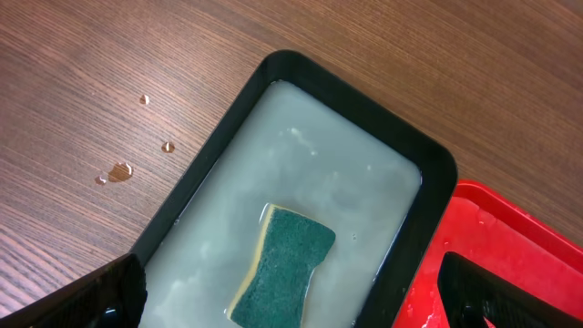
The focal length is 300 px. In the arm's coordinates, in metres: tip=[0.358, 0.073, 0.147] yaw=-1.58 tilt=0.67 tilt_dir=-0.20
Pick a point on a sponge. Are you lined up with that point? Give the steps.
Sponge: pixel (296, 240)
Spot straight below the gripper: (264, 243)
Offset right in the picture ≈ 0.025 m
Offset up in the picture ≈ 0.002 m
Picture right, in the arm's axes = (cos(yaw), sin(yaw)) = (cos(-1.58), sin(-1.58)) = (-0.009, -1.000)
Picture up, in the arm's axes = (-sin(yaw), cos(yaw)) = (1.000, -0.009)
Move = offset right * picture right + offset up * picture up = 0.025 * (-0.009, -1.000) + 0.002 * (1.000, -0.009) = (0.002, -0.025) m
New position = tip + move = (0.358, 0.073) + (0.002, -0.025) = (0.360, 0.048) m
Length of the move = sqrt(0.002^2 + (-0.025)^2) = 0.025 m
Lined up (within 0.02 m)? 0.025 >= 0.02, so no
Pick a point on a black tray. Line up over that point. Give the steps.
Black tray: pixel (286, 65)
Spot straight below the gripper: (264, 243)
Offset right in the picture ≈ 0.015 m
Offset up in the picture ≈ 0.147 m
Picture right, in the arm's axes = (cos(yaw), sin(yaw)) = (cos(-1.58), sin(-1.58)) = (-0.009, -1.000)
Picture up, in the arm's axes = (-sin(yaw), cos(yaw)) = (1.000, -0.009)
Move = offset right * picture right + offset up * picture up = 0.015 * (-0.009, -1.000) + 0.147 * (1.000, -0.009) = (0.147, -0.016) m
New position = tip + move = (0.358, 0.073) + (0.147, -0.016) = (0.505, 0.057) m
Length of the move = sqrt(0.147^2 + (-0.016)^2) = 0.148 m
Lined up before moving (within 0.02 m)? 0.148 >= 0.02, so no
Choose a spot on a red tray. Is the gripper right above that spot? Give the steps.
Red tray: pixel (488, 230)
Spot straight below the gripper: (264, 243)
Offset right in the picture ≈ 0.217 m
Offset up in the picture ≈ 0.009 m
Picture right, in the arm's axes = (cos(yaw), sin(yaw)) = (cos(-1.58), sin(-1.58)) = (-0.009, -1.000)
Picture up, in the arm's axes = (-sin(yaw), cos(yaw)) = (1.000, -0.009)
Move = offset right * picture right + offset up * picture up = 0.217 * (-0.009, -1.000) + 0.009 * (1.000, -0.009) = (0.007, -0.217) m
New position = tip + move = (0.358, 0.073) + (0.007, -0.217) = (0.365, -0.144) m
Length of the move = sqrt(0.007^2 + (-0.217)^2) = 0.217 m
Lined up (within 0.02 m)? 0.217 >= 0.02, so no
